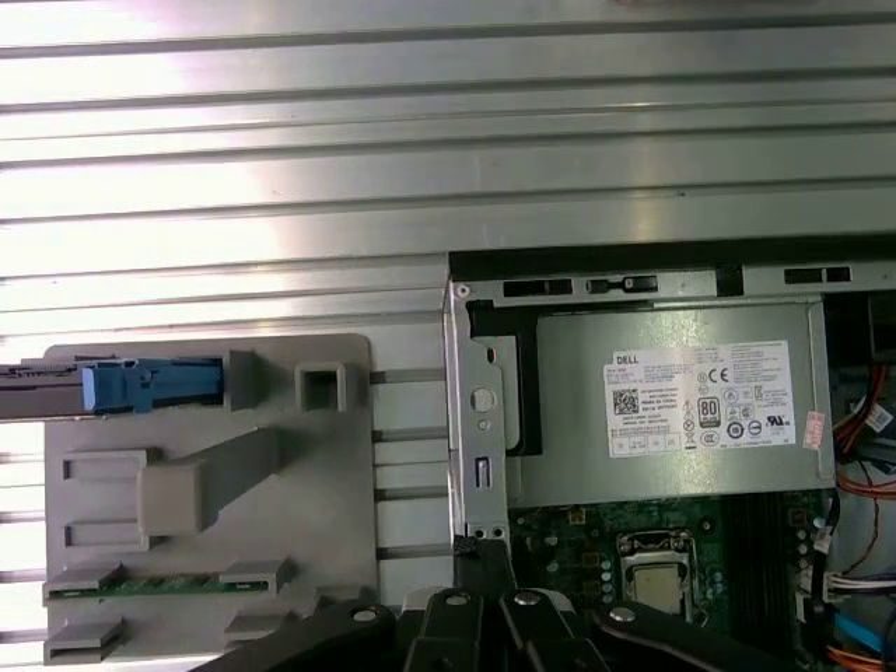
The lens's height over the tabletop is 377 millimetres.
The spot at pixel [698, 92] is 0 millimetres above the tabletop.
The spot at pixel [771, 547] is 18 millimetres above the tabletop.
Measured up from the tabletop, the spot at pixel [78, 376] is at 153 millimetres.
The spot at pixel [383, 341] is 0 millimetres above the tabletop.
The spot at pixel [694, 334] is 156 millimetres above the tabletop.
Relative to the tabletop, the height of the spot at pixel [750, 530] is 16 millimetres.
